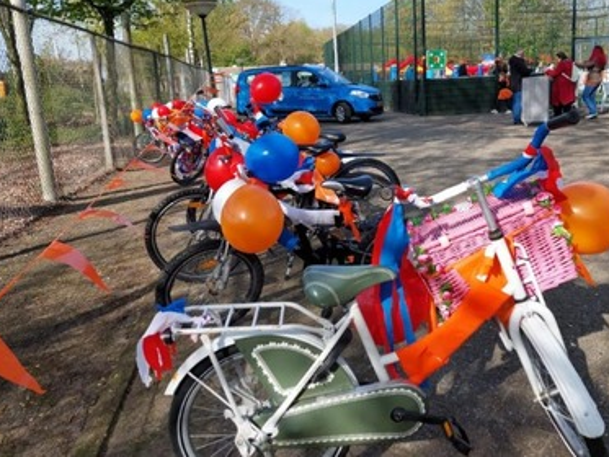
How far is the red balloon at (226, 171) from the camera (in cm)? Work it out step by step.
Endpoints: (205, 180), (241, 154)
Real size ≈ 30.3 cm
Size in the image = sqrt((241 - 205)^2 + (180 - 154)^2) = 44 px
Focal length ≈ 550 px
Depth = focal length * real size / size in the image = 550 * 30.3 / 44 = 378.8 cm
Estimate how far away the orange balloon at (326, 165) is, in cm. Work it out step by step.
Endpoints: (314, 163), (341, 163)
Real size ≈ 24.4 cm
Size in the image = 341 - 314 = 27 px
Depth = focal length * real size / size in the image = 550 * 24.4 / 27 = 497.0 cm
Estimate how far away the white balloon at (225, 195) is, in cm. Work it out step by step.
Endpoints: (242, 178), (214, 219)
Real size ≈ 28.0 cm
Size in the image = sqrt((242 - 214)^2 + (219 - 178)^2) = 50 px
Depth = focal length * real size / size in the image = 550 * 28.0 / 50 = 308.0 cm
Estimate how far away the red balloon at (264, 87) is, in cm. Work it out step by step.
Endpoints: (266, 72), (266, 104)
Real size ≈ 29.1 cm
Size in the image = 104 - 72 = 32 px
Depth = focal length * real size / size in the image = 550 * 29.1 / 32 = 500.2 cm
